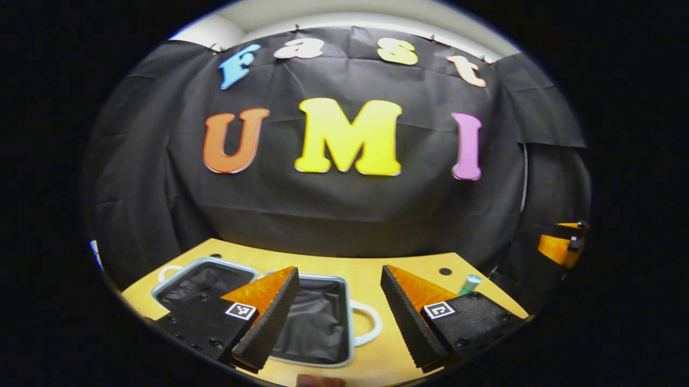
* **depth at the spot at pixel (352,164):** 51.3 cm
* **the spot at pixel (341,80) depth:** 46.7 cm
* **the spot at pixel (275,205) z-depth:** 53.1 cm
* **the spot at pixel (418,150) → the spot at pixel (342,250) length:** 46.0 cm
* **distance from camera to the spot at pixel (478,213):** 53.7 cm
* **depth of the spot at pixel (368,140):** 49.9 cm
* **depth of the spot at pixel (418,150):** 50.1 cm
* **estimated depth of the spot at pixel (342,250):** 56.1 cm
